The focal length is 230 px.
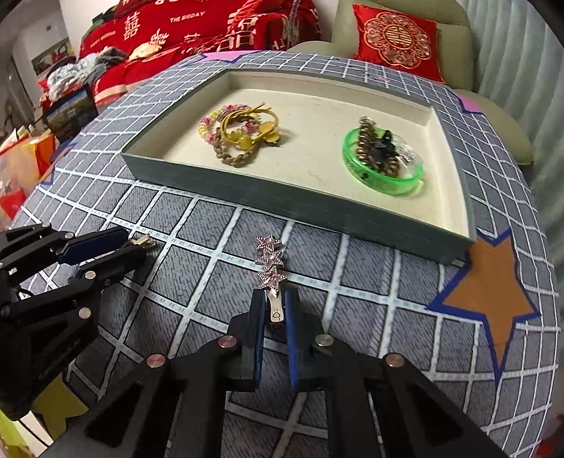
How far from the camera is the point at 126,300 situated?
130 millimetres

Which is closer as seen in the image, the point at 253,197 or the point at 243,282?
the point at 243,282

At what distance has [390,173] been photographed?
171 millimetres

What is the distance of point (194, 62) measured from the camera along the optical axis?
442 millimetres

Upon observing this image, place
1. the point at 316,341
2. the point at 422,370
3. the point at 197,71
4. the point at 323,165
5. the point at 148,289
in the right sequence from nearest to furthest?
1. the point at 316,341
2. the point at 422,370
3. the point at 148,289
4. the point at 323,165
5. the point at 197,71

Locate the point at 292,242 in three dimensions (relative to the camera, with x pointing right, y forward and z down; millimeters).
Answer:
(7, 154, 9)

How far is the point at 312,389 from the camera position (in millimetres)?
61

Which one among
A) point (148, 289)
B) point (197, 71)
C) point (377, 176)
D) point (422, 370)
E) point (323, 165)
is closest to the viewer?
point (422, 370)

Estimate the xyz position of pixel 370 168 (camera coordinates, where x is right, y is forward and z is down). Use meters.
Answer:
(0.071, 0.175, -0.050)

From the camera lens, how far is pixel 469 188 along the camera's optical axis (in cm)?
18.8

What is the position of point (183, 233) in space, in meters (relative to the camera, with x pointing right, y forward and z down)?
(-0.072, 0.160, 0.003)

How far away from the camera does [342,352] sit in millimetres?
68

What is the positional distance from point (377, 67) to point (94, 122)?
594 mm

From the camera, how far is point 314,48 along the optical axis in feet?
2.15

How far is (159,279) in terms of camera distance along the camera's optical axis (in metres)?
0.14

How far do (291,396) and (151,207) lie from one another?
0.579ft

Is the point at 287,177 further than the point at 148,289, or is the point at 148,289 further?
the point at 287,177

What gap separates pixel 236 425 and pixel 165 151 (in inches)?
9.66

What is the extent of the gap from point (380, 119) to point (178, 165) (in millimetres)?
236

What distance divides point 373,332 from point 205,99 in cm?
30.8

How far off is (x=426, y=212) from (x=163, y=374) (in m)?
0.20

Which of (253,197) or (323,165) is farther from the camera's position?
(323,165)

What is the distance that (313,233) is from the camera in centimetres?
15.6
